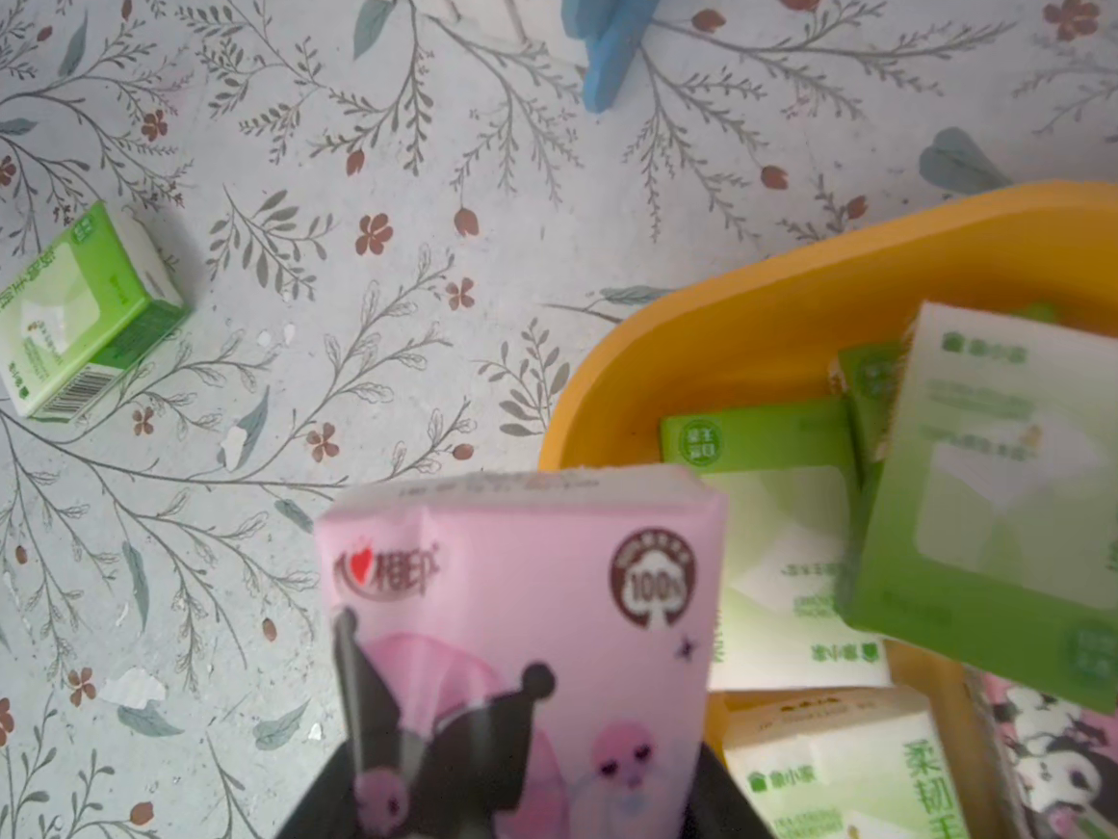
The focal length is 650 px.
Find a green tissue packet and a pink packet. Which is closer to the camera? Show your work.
Green tissue packet: at (770, 455), depth ≈ 18.1 cm
Pink packet: at (520, 599), depth ≈ 7.3 cm
Comparison: 7.3 < 18.1
Answer: pink packet
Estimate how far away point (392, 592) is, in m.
0.076
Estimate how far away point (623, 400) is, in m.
0.179
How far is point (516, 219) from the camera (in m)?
0.245
